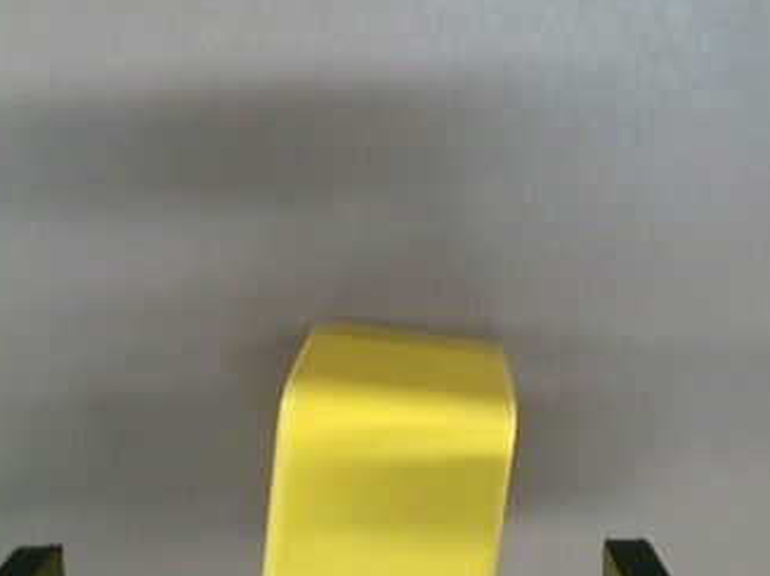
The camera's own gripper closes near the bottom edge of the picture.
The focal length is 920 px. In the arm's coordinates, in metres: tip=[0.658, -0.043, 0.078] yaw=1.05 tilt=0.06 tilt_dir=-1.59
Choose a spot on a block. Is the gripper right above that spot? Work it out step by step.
Block: pixel (390, 478)
Where the gripper would land: (350, 490)
Offset right in the image ≈ 0.008 m
Offset up in the image ≈ 0.002 m
Image right, in the arm's axes = (cos(yaw), sin(yaw)) = (cos(1.05), sin(1.05)) = (0.498, 0.867)
Image up, in the arm's axes = (-sin(yaw), cos(yaw)) = (-0.867, 0.498)
Move = offset right × image right + offset up × image up = 0.008 × (0.498, 0.867) + 0.002 × (-0.867, 0.498) = (0.002, 0.008) m
Goal = tip + move = (0.658, -0.043) + (0.002, 0.008) = (0.660, -0.035) m
Length of the move = √(0.002² + 0.008²) = 0.008 m
Lined up (within 0.02 m)? 0.008 < 0.02, so yes
